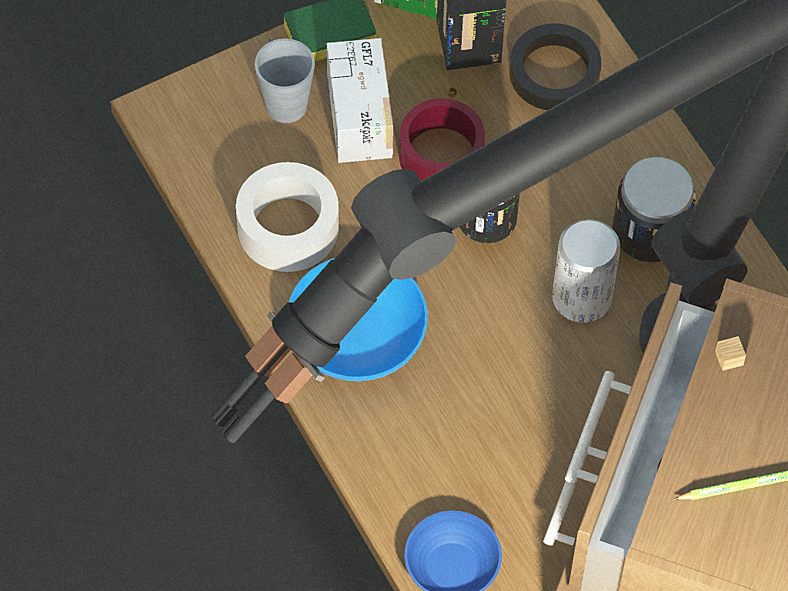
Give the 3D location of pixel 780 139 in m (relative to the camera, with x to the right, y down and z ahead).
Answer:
(0.374, -0.151, 2.733)

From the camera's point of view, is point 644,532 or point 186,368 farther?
point 186,368

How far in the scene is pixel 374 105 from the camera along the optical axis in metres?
3.163

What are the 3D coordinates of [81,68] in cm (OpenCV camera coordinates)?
(-48.2, -35.1, 435.3)

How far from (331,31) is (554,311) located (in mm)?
431

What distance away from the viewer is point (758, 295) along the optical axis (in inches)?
108.33

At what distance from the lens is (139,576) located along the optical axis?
395.0 cm

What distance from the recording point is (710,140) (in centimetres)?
430.3

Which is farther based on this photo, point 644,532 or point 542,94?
point 542,94

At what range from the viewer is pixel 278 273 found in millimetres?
3138

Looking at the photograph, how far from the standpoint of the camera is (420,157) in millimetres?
3156

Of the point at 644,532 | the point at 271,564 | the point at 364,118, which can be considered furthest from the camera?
the point at 271,564

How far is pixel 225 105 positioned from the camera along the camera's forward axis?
10.638 ft

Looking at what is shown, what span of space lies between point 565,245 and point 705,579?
0.528 meters

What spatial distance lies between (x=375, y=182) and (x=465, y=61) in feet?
2.131

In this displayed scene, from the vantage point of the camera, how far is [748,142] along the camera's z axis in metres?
2.749

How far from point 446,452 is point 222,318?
3.811 feet
